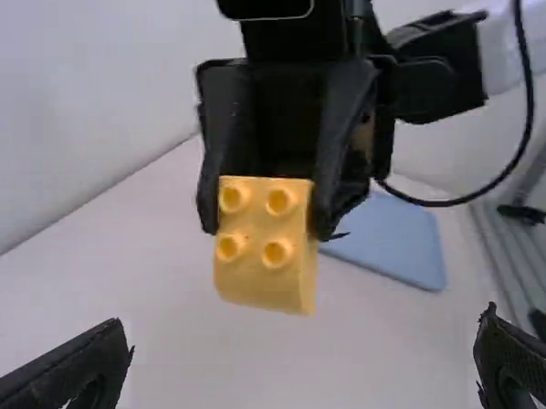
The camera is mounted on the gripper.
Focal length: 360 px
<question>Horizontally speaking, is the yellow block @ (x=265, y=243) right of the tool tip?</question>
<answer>no</answer>
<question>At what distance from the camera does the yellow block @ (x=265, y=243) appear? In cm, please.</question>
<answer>11</answer>
